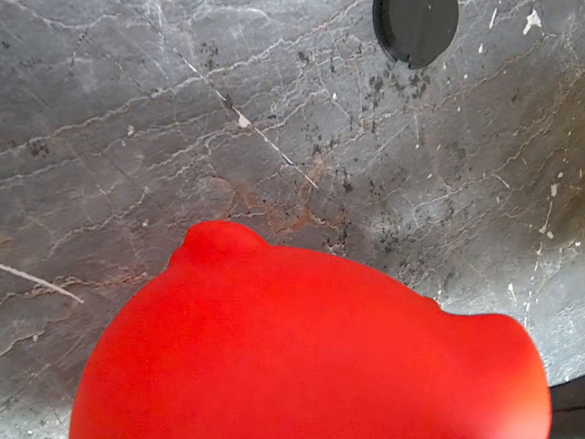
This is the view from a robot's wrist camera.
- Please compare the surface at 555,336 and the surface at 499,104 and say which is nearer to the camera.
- The surface at 499,104.
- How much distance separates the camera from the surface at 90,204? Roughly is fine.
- 14 cm.
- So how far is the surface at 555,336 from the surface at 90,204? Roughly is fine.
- 23 cm.
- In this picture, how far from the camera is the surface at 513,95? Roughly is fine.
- 20 cm.
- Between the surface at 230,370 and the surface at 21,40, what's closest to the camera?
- The surface at 230,370.
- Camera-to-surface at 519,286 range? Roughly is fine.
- 22 cm.
